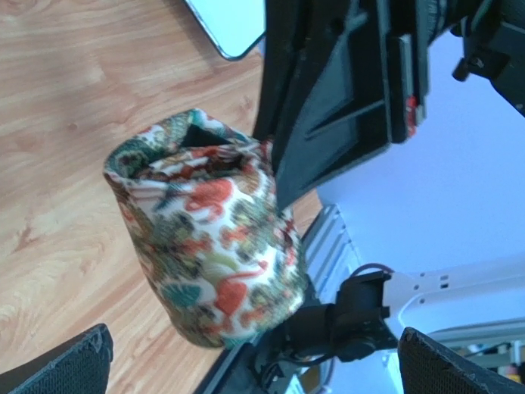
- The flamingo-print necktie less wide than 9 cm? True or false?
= True
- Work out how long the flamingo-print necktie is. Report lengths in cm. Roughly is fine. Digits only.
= 10
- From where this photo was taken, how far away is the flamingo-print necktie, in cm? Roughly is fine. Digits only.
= 16
